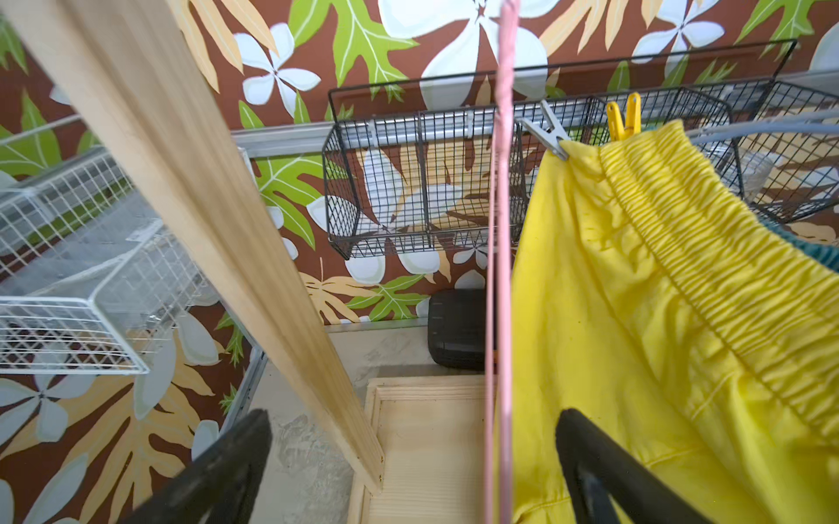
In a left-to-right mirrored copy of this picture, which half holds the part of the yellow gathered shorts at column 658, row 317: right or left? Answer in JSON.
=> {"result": "left"}
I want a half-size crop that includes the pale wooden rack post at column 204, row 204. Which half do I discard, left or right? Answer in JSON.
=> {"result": "right"}
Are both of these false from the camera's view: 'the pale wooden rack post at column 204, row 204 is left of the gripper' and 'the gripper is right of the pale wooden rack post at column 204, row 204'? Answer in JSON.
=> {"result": "no"}
